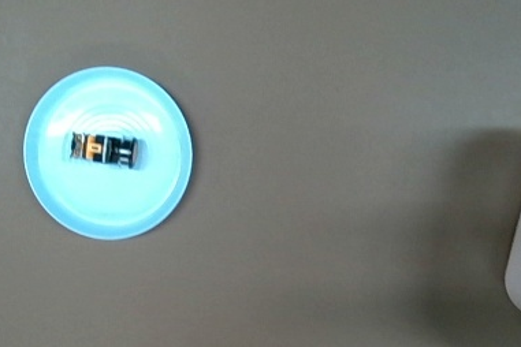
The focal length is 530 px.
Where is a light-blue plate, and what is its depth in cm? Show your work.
Location: (108, 202)
Edge pixels: (108, 67), (108, 238)
Span in the image = 238 - 67 = 171 px
True span ~ 18.4 cm
Depth = focal length * true span / span in the image = 530 * 18.4 / 171 = 57.0 cm
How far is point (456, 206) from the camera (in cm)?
58.9
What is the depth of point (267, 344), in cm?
62.2
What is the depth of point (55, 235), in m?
0.609
